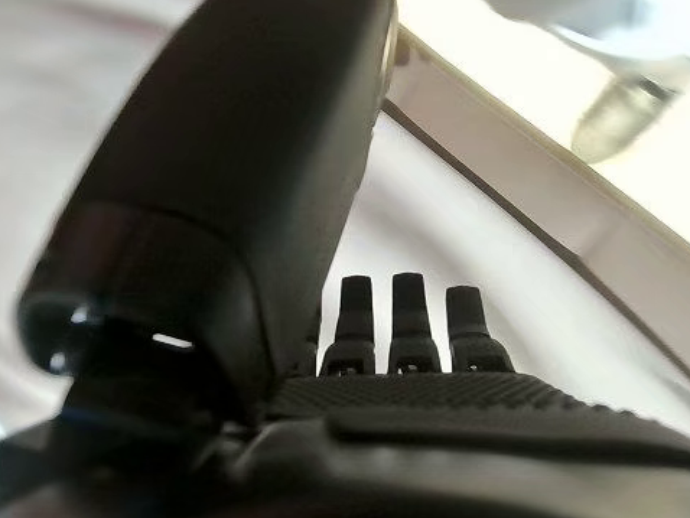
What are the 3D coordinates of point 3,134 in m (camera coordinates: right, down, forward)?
(-0.353, -0.129, 0.459)

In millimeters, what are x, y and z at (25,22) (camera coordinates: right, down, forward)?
(-332, -246, 461)

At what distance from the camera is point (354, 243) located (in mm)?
407

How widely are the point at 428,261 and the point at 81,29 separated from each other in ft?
1.395

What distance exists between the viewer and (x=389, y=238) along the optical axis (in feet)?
1.359

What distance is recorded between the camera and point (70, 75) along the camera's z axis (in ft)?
1.459

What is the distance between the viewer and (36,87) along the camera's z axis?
447 mm

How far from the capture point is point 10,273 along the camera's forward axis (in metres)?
0.484

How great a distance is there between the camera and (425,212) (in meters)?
0.436

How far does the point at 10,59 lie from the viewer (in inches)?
17.96

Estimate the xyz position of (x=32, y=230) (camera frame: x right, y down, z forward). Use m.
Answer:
(-0.321, -0.030, 0.455)

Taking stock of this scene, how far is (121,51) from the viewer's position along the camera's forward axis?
452 mm

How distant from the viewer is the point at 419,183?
1.483 feet
